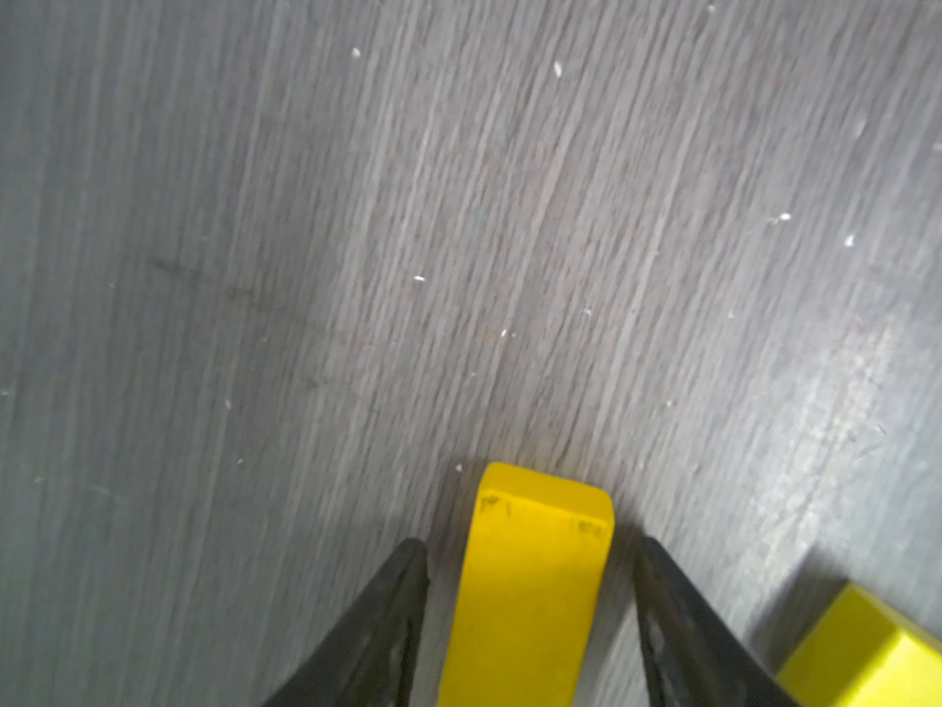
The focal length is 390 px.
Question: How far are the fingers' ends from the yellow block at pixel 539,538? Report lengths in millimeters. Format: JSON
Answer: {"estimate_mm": 24}

